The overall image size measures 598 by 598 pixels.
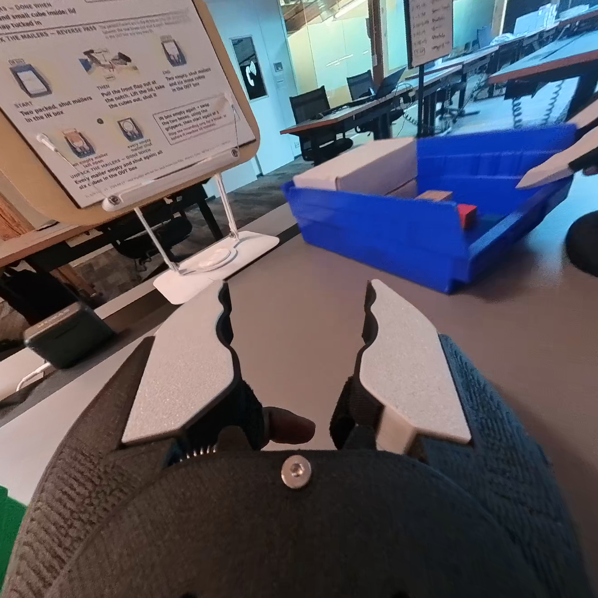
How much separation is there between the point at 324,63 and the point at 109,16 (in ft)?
18.749

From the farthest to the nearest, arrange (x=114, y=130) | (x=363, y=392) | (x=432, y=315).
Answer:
(x=114, y=130) → (x=432, y=315) → (x=363, y=392)

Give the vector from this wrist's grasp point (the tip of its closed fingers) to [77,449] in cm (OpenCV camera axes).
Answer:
(-4.9, 4.4, -8.7)

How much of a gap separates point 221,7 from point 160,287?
5.545 meters

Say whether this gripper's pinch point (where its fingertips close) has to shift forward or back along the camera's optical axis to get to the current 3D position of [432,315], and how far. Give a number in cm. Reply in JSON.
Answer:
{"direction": "forward", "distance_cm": 10.3}

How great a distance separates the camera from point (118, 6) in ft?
1.041

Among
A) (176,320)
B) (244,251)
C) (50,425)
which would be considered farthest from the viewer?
(244,251)

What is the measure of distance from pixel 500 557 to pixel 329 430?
160mm

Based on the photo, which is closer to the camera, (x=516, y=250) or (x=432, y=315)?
(x=432, y=315)

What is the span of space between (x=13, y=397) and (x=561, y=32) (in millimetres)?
4334

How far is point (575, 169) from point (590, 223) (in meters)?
0.058

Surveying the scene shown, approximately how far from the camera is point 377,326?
92 millimetres

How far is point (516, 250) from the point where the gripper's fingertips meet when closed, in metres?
0.291

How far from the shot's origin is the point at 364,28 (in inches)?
163.54

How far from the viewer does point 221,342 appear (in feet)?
0.281

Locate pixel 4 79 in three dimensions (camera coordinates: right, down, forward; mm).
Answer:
(-320, -239, 273)

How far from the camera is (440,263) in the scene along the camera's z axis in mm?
243

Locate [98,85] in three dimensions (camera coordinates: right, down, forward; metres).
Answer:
(-0.252, -0.269, 0.316)

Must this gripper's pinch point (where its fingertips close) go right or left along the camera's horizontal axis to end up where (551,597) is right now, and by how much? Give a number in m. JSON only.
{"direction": "right", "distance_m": 0.039}

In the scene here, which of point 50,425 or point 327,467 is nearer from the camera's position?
point 327,467

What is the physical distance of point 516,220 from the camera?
9.46 inches

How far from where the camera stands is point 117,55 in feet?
1.058

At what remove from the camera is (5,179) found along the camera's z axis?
3.497m

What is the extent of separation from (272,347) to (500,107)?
18.629ft

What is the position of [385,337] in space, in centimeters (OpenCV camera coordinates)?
(3.0, 1.3, 8.7)

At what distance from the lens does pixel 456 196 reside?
38.0 cm
